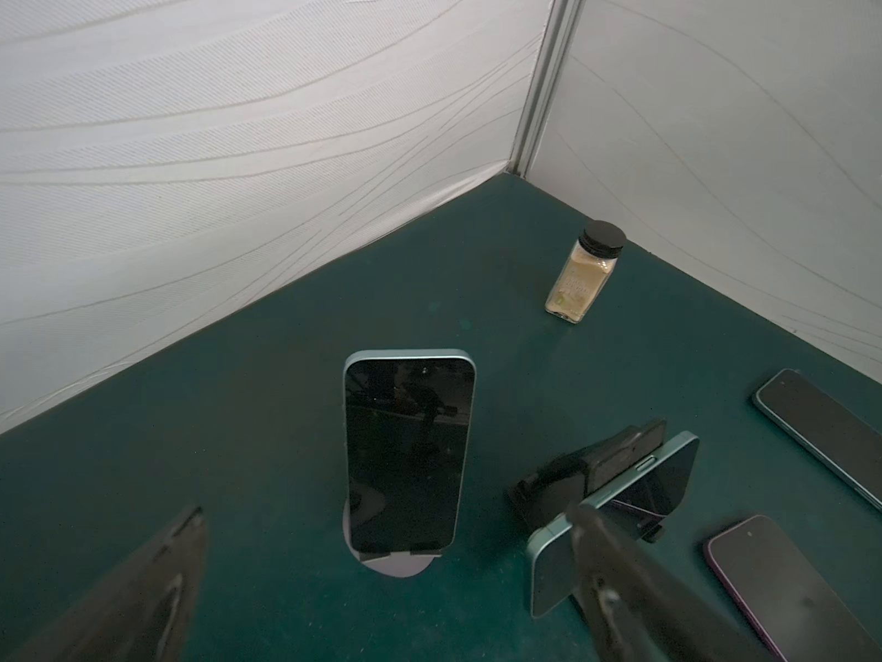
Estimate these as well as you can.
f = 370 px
Operator: Were the spice jar exchanged with an item placed at the very middle of the picture, in which direction, left or right, would the spice jar be carried?
Robot: left
Operator: If a portrait-mode effect kept the foreground crisp and blurred the background, which of the spice jar or the dark-screened phone would end up sharper?
Robot: the dark-screened phone
Operator: If pixels are streamed from the bottom row upward, does the dark-screened phone arrive before the spice jar?
Robot: yes
Operator: Copying the photo's arrangement of the spice jar and the dark-screened phone onto a shelf, which side would the dark-screened phone occupy, right or left?
Robot: left
